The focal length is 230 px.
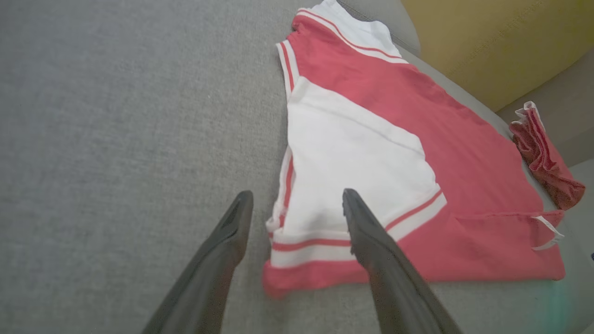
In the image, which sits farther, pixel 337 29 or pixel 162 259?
pixel 337 29

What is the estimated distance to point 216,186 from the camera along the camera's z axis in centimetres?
12.2

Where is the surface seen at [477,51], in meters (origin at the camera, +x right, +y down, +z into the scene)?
(0.459, -0.320, 0.553)

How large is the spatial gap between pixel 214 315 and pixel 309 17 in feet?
0.825

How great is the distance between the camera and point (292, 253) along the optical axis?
0.108m

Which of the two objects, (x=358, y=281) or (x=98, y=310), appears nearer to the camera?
(x=98, y=310)

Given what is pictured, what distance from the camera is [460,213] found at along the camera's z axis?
0.710ft

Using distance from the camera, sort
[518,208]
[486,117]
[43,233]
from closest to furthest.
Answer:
[43,233] < [518,208] < [486,117]

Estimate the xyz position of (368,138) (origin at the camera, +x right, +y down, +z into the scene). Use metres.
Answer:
(0.059, -0.032, 0.188)

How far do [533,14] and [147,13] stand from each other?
0.752 metres

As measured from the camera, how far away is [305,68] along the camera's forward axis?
0.619ft

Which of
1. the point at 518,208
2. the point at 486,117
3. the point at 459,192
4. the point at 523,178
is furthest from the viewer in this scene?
the point at 486,117

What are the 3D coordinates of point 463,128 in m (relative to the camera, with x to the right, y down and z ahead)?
(0.228, -0.066, 0.304)

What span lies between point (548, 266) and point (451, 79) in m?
0.541

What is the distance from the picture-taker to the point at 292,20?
228mm

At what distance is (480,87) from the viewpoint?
0.627 meters

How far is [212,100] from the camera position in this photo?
141 mm

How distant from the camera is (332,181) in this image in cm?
14.8

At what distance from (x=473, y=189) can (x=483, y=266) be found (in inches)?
3.44

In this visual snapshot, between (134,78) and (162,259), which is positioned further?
(134,78)

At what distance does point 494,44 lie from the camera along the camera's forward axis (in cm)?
52.8

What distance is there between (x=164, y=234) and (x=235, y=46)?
143 mm

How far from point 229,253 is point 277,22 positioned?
8.68 inches
